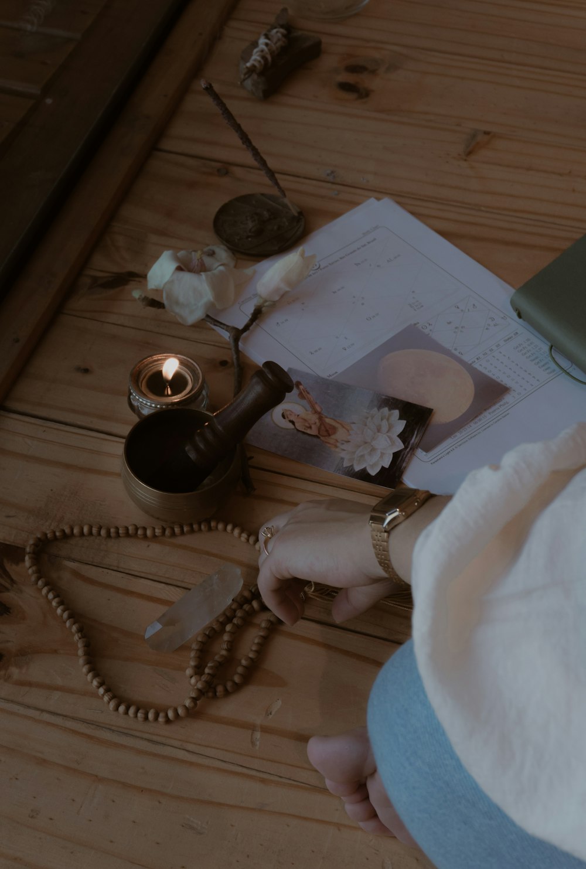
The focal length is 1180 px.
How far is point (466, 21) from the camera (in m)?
1.339
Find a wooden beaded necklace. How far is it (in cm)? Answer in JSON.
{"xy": [215, 626], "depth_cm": 91.6}
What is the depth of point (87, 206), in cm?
115.2
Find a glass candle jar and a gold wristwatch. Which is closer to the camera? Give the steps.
Glass candle jar: at (166, 384), depth ≈ 99.3 cm
Gold wristwatch: at (391, 519), depth ≈ 83.6 cm
Compare the depths: 83.6 < 99.3
Answer: gold wristwatch
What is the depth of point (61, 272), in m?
1.098
